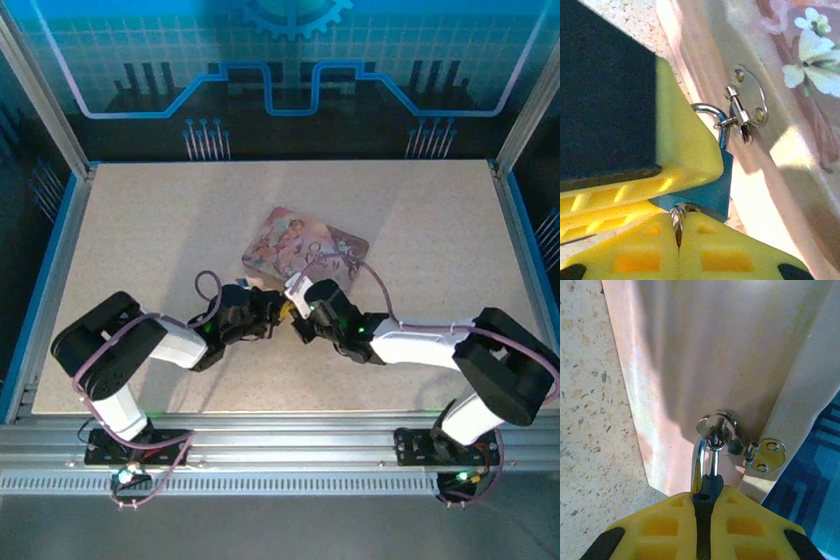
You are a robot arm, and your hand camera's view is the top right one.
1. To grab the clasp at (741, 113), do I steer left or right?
With respect to the fingers, the clasp at (741, 113) is located on the right.
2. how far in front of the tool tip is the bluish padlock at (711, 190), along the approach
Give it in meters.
Moving straight along its axis, the tool tip reaches the level of the bluish padlock at (711, 190) after 0.008 meters.
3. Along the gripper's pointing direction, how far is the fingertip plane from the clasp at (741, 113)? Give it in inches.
For the fingertips to be even with the clasp at (741, 113), the arm must advance 1.2 inches.
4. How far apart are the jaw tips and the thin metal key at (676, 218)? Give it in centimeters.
The thin metal key at (676, 218) lies roughly 0.8 centimeters from the fingertips.
